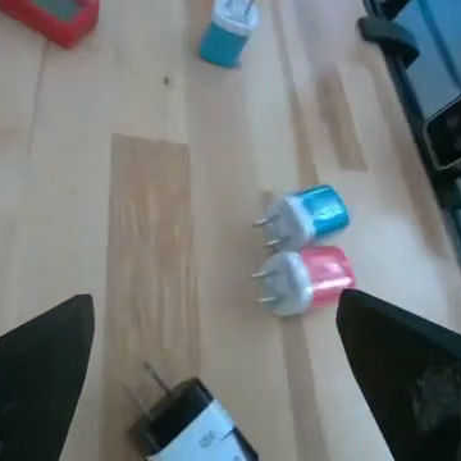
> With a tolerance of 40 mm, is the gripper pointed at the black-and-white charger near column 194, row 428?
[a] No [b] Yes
[a]
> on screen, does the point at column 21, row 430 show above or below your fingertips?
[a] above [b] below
[b]
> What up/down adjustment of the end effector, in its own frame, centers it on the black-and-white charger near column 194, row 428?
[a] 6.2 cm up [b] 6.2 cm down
[b]
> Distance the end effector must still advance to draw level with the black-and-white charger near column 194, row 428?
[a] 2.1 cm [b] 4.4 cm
[a]
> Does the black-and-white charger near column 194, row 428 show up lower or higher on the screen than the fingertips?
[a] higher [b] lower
[b]
